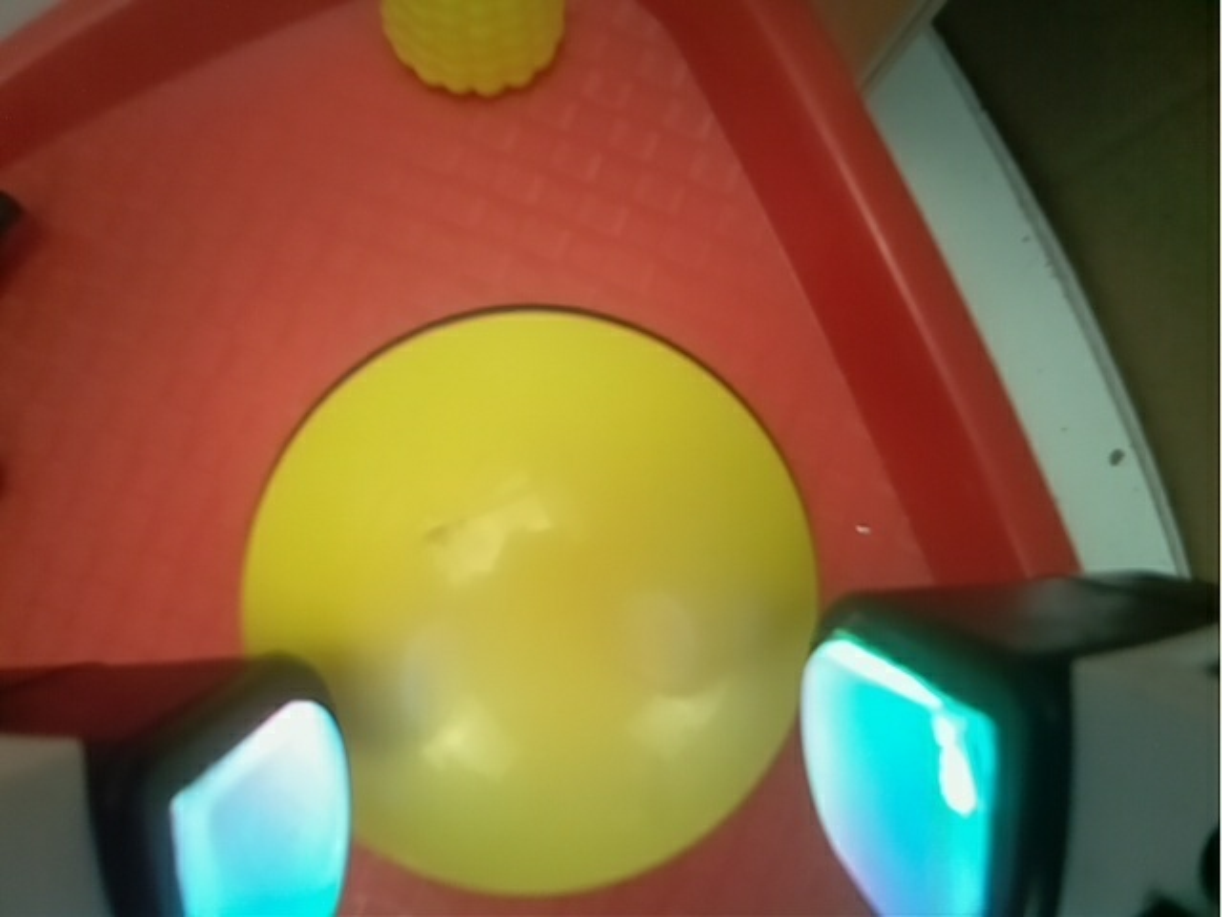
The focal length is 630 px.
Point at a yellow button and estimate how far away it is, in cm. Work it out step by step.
Location: (526, 535)
Opposite edges: (342, 715), (778, 455)
Apparent span = sqrt((778 - 342)**2 + (715 - 455)**2) = 508 px
Actual span ~ 6.1 cm
Depth = focal length * actual span / apparent span = 630 * 6.1 / 508 = 7.6 cm
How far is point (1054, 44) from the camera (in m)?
0.106
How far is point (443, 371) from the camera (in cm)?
7.6
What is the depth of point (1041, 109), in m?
0.115
